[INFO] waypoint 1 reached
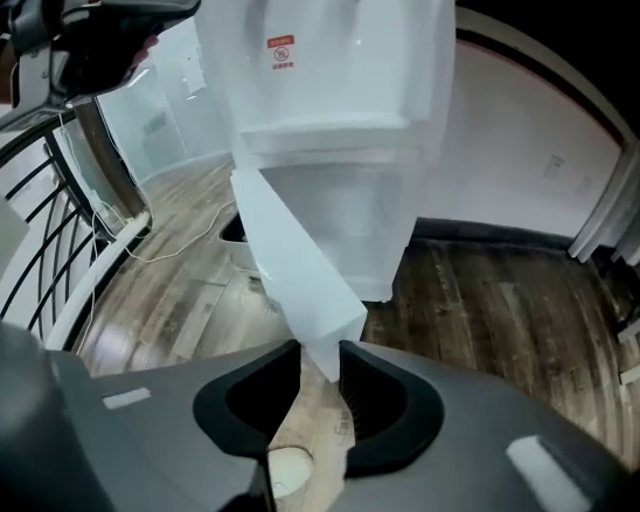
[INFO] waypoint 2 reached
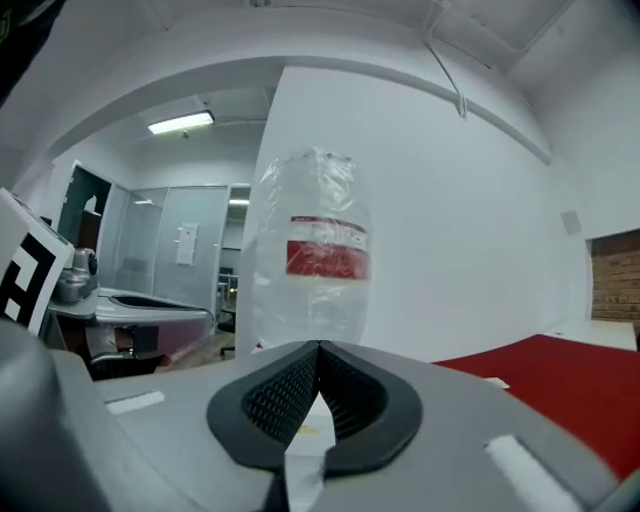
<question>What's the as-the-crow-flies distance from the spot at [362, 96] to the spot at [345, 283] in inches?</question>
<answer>approximately 35.2 inches</answer>
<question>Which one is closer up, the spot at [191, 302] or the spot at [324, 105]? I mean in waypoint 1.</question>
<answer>the spot at [324, 105]</answer>
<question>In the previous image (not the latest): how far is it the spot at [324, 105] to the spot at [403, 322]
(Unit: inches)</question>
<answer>approximately 19.7 inches</answer>
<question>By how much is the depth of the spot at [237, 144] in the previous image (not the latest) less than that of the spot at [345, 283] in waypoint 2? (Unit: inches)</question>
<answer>3.2 inches</answer>
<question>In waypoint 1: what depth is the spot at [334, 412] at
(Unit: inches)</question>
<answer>approximately 12.1 inches</answer>
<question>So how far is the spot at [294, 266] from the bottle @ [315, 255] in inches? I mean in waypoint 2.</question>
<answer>approximately 1.5 inches</answer>
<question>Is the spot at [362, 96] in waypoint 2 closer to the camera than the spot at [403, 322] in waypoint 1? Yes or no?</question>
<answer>no</answer>
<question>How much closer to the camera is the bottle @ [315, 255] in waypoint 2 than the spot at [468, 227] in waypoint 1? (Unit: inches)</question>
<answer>9.8 inches</answer>
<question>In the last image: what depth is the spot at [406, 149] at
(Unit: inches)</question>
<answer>approximately 24.8 inches</answer>
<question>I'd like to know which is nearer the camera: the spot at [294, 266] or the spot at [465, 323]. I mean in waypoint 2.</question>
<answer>the spot at [294, 266]</answer>
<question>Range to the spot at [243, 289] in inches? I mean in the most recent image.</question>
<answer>approximately 21.4 inches</answer>
